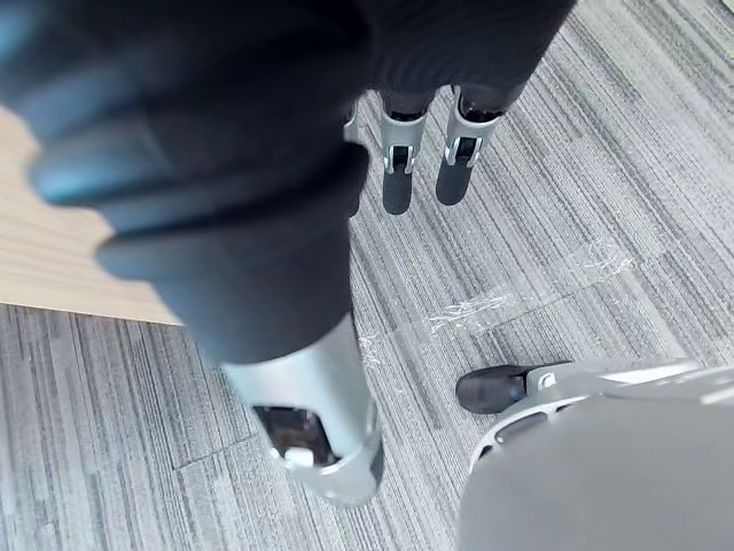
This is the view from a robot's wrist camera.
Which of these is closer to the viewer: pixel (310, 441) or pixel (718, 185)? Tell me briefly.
Between pixel (310, 441) and pixel (718, 185), the lens is nearest to pixel (310, 441).
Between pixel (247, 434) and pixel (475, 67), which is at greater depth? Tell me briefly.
For pixel (247, 434) versus pixel (475, 67), the deeper object is pixel (247, 434).
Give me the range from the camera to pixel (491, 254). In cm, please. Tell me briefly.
Pixel (491, 254) is at a depth of 58.6 cm.
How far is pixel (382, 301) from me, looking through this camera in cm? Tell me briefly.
The distance between the lens and pixel (382, 301) is 62.6 cm.
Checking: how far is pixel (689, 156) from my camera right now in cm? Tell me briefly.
Pixel (689, 156) lies at roughly 52.9 cm from the camera.
